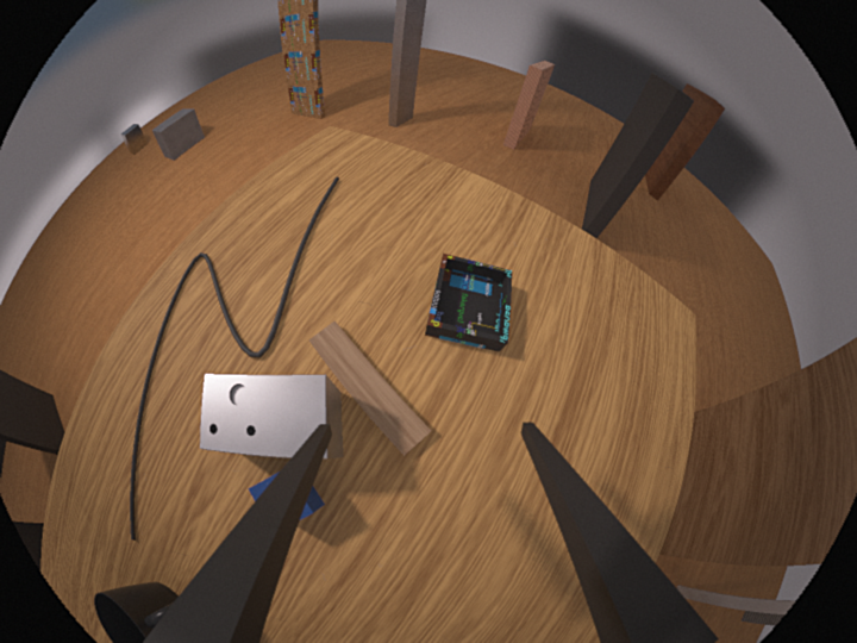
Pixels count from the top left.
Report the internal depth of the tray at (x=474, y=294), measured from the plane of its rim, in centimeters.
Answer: 1.6 centimeters.
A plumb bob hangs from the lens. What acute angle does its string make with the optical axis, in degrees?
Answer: 26°.
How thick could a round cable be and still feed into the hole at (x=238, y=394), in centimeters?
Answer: 1.4 centimeters.
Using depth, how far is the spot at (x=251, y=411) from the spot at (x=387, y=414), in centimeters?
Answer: 9.2 centimeters.
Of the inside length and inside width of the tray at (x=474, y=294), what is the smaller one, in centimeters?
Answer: 5.5 centimeters.
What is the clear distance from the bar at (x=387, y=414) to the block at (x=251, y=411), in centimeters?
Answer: 0.4 centimeters.
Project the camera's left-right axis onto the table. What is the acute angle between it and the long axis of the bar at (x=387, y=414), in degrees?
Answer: 47°.
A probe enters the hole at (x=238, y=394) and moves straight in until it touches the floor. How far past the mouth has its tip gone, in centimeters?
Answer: 0.3 centimeters.
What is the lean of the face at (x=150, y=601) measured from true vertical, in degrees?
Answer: 4°.
